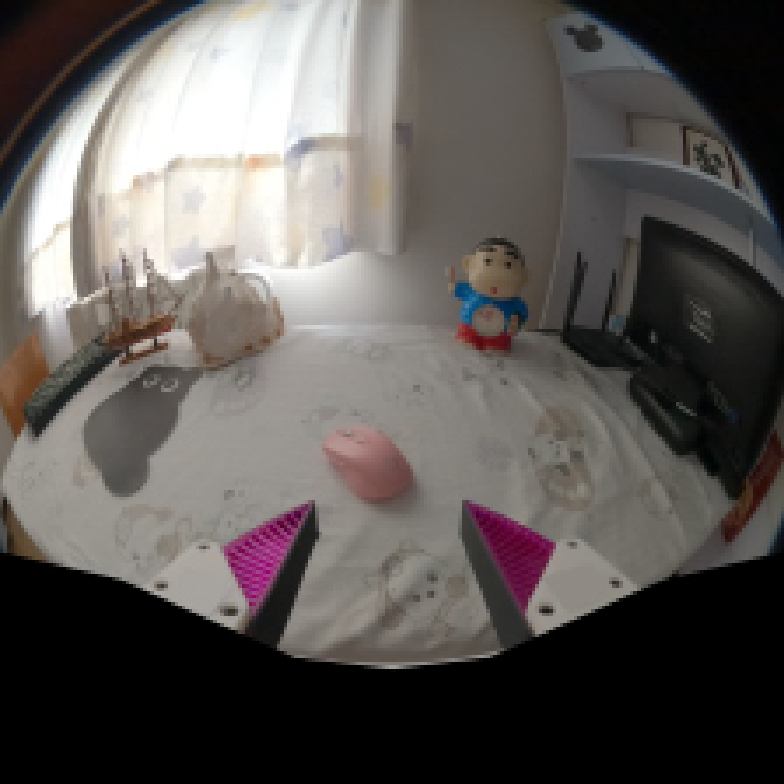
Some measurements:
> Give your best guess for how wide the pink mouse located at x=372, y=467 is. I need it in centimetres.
5.7 centimetres
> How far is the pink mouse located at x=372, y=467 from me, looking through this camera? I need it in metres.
0.291 metres
